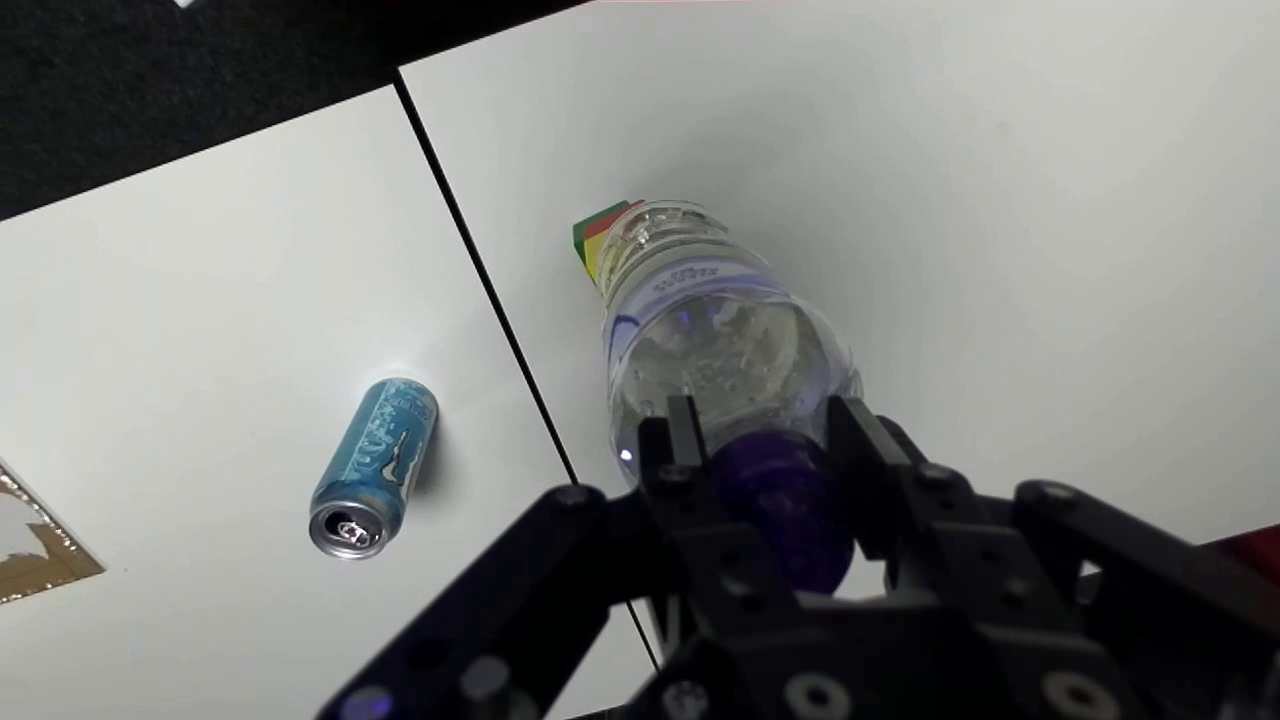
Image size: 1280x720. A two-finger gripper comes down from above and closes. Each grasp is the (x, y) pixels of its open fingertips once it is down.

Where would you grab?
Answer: [[303, 481], [418, 515]]

